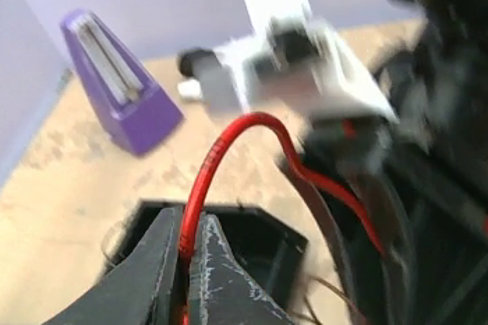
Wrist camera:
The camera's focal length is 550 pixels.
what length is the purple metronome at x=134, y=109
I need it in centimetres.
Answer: 20.7 cm.
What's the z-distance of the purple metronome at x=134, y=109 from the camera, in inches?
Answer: 29.3 in.
